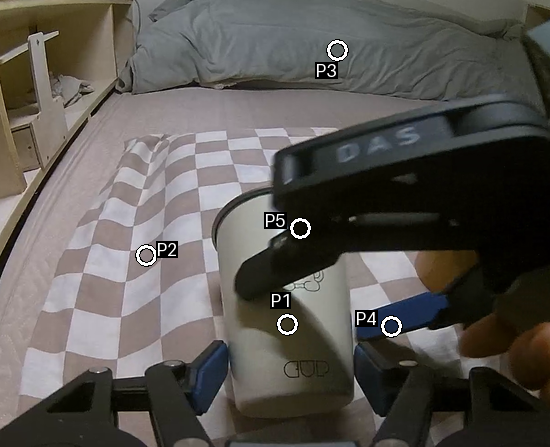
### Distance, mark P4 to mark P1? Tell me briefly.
Mark P4 and mark P1 sit about 8.6 cm from each other.

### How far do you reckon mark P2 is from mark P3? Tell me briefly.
The Euclidean distance from mark P2 to mark P3 measures 95.1 cm.

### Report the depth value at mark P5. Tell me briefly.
The camera is separated from mark P5 by 10.6 cm.

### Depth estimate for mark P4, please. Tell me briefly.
Mark P4 appears at a camera distance of 18.5 cm.

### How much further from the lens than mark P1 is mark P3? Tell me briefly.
From the camera, mark P3 is more distant than mark P1 by 84.4 cm.

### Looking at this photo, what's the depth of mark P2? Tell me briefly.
In camera coordinates, mark P2 has a depth of 28.7 cm.

